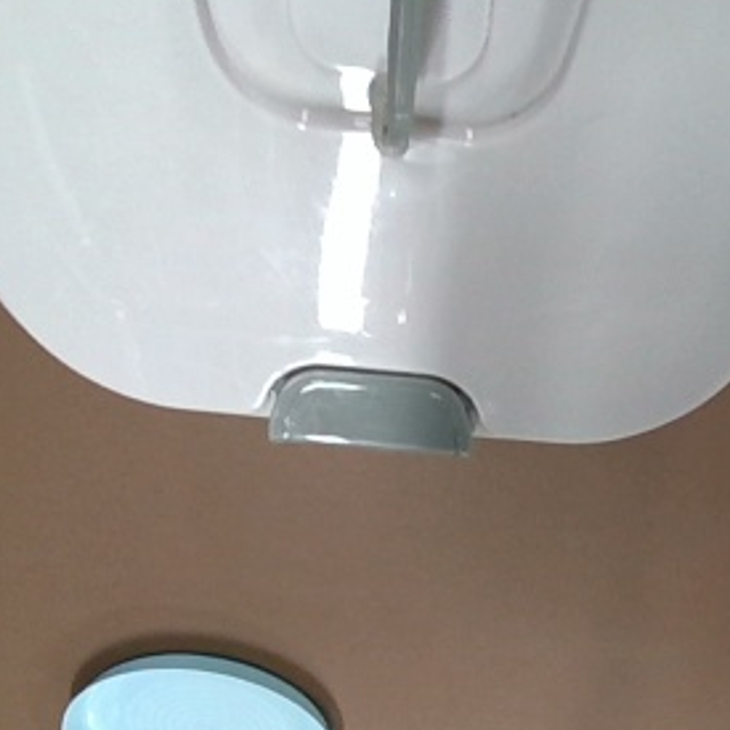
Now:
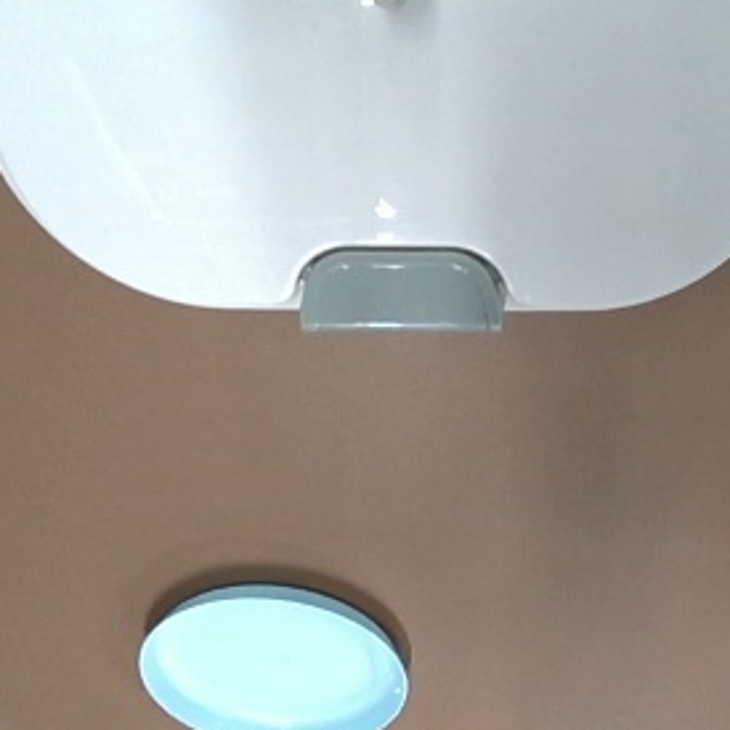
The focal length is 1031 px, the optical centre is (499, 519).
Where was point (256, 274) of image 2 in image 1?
[227, 383]
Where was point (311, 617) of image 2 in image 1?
[245, 691]
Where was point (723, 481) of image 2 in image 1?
[670, 589]
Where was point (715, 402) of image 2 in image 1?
[668, 513]
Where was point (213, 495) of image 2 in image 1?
[156, 563]
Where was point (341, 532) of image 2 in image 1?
[284, 609]
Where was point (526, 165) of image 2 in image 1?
[510, 306]
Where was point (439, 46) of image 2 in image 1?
[434, 188]
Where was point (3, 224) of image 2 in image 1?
out of view
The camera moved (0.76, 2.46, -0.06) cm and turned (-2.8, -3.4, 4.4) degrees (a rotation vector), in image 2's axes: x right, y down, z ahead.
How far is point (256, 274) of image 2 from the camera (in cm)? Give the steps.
In image 1: (227, 383)
Lens distortion: small
Without the rotation = (227, 383) rotated by (2.8, 3.4, -4.4) degrees = (278, 353)
Parallax in y = 353 - 274 = 79 px
Pixels from centre = 353 - 519 = -166 px
Depth = (focal length * move down - pixels from centre * move ahead) / parallax = (1031 * 2.46 - (-166) * (-0.06)) / 79 = (2536.26 - 9.96) / 79 = 2526.3 / 79 = 32.0 cm
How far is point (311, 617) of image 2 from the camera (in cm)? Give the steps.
In image 1: (245, 691)
Lens distortion: small
Without the rotation = (245, 691) rotated by (2.8, 3.4, -4.4) degrees = (322, 654)
Parallax in y = 654 - 617 = 37 px
Pixels from centre = 654 - 519 = 135 px
Depth = (focal length * move down - pixels from centre * move ahead) / parallax = (1031 * 2.46 - 135 * (-0.06)) / 37 = (2536.26 - (-8.1)) / 37 = 2544.36 / 37 = 68.8 cm
